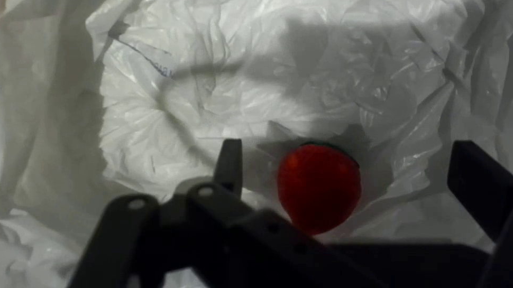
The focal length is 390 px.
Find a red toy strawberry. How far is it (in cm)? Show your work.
Pixel: (319, 189)
Edge pixels: (296, 148), (343, 221)
Span in pixels = sqrt((343 - 296)^2 + (221 - 148)^2) = 87 px
Real span ≈ 4.7 cm
Distance from the camera = focal length * real span / span in pixels = 390 * 4.7 / 87 = 21.1 cm
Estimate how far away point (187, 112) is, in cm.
21.7
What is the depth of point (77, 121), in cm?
20.9
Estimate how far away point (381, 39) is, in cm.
21.1
